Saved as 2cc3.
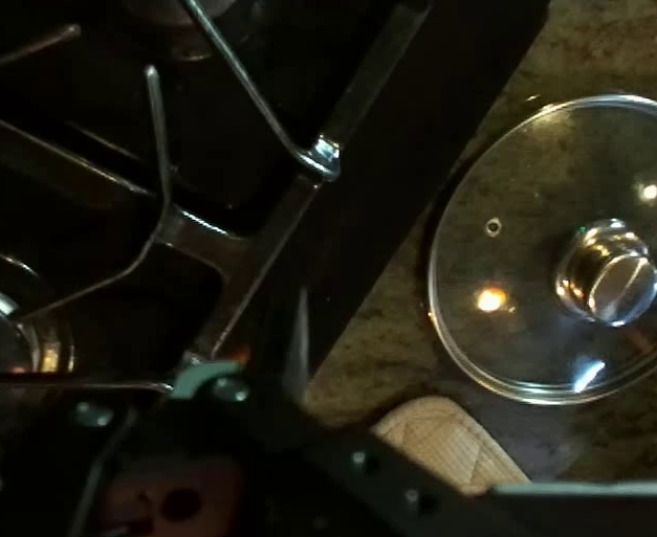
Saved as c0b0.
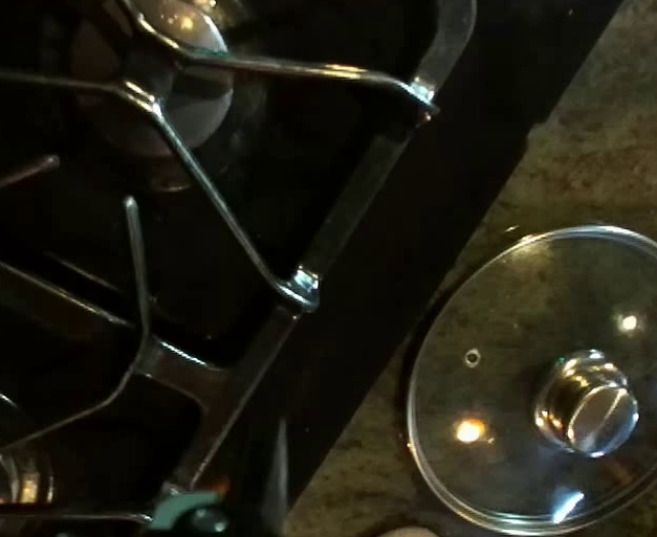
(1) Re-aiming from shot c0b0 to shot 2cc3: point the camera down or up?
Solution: Down
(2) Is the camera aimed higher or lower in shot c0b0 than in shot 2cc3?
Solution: Higher
